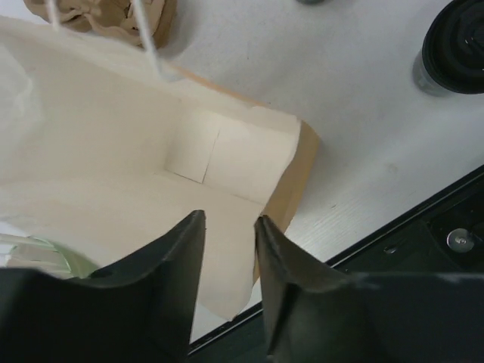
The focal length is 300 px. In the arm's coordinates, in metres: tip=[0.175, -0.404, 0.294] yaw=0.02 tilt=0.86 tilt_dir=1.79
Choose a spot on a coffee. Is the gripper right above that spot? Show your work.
Coffee: pixel (454, 38)
Spot straight below the gripper: (282, 187)
Error right in the image ≈ 0.159 m
Error up in the image ≈ 0.142 m
Image right, in the arm's axes = (cos(yaw), sin(yaw)) = (cos(0.02), sin(0.02)) = (1.000, 0.020)
Image up, in the arm's axes = (-sin(yaw), cos(yaw)) = (-0.020, 1.000)
Move = error right × image right + error up × image up = 0.159 × (1.000, 0.020) + 0.142 × (-0.020, 1.000) = (0.156, 0.145) m
Target = tip + move = (0.175, -0.404) + (0.156, 0.145) = (0.331, -0.259) m
Distance to move = √(0.156² + 0.145²) = 0.213 m
Lined up (within 0.02 m)? 0.213 ≥ 0.02, so no
